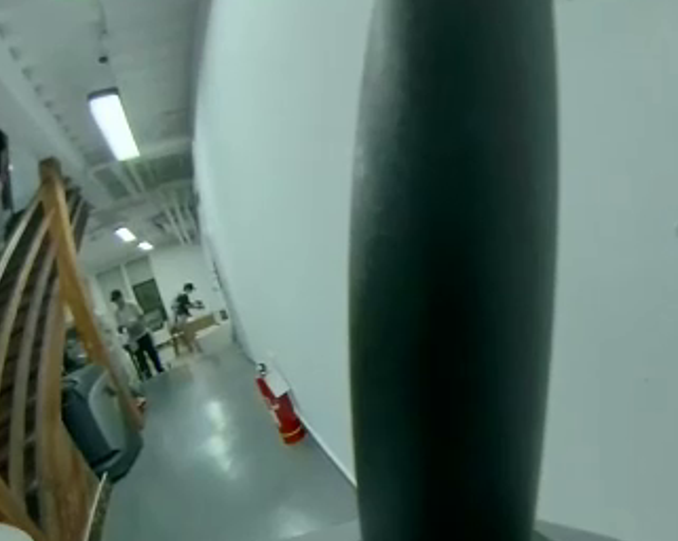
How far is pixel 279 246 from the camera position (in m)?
0.89

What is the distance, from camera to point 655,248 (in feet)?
0.39

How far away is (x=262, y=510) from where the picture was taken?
1.18 m

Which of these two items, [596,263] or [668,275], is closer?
[668,275]

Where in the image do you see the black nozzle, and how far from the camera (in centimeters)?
(448, 225), 4.1 centimeters

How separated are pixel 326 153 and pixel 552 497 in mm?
528

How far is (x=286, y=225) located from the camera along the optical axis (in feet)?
2.55

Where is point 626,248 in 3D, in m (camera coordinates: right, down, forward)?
(0.158, -0.022, 0.135)

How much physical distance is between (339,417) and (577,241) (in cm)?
85.8

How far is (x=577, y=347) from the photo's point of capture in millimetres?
173

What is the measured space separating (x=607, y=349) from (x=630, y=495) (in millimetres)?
133

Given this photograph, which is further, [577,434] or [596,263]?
[577,434]

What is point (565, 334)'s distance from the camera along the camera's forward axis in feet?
0.60

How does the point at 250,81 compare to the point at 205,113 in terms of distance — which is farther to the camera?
the point at 205,113

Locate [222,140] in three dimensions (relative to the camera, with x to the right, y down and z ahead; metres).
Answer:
(-0.500, -0.541, 1.412)

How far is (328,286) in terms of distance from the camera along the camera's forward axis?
62.1 cm

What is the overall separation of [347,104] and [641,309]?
39.0 centimetres

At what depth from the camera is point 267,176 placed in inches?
33.15
